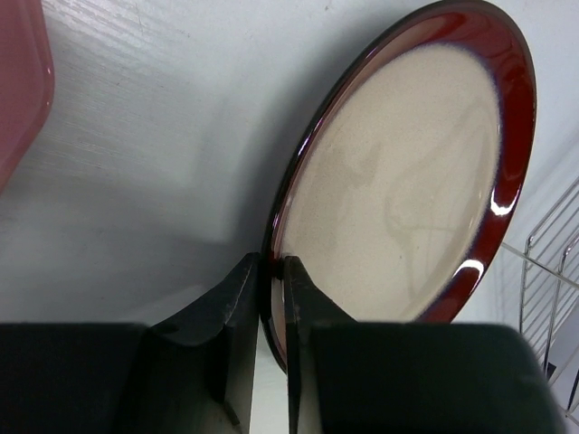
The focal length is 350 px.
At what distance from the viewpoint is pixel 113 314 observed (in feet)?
0.408

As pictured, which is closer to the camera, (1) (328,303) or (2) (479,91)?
(1) (328,303)

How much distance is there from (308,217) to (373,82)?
0.210ft

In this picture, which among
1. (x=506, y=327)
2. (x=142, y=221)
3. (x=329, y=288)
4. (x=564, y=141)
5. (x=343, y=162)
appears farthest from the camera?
(x=564, y=141)

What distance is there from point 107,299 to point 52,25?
8.3 cm

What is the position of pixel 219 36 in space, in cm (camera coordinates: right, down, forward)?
(-2.1, -5.9, 11.1)

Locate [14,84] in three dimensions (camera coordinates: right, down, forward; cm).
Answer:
(-6.6, -3.3, 8.5)

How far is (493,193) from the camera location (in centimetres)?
25.0

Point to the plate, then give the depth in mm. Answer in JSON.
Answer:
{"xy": [407, 172], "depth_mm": 188}

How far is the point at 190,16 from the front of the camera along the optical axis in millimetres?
104

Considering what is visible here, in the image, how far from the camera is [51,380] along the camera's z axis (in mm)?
31

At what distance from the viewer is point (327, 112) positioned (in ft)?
0.438

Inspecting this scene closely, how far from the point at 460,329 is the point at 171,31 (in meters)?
0.108

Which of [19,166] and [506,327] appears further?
[19,166]

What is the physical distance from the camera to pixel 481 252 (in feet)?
0.853

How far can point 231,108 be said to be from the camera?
0.122 m

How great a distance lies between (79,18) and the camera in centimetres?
9.0

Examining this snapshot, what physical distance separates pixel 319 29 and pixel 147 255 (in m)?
0.104
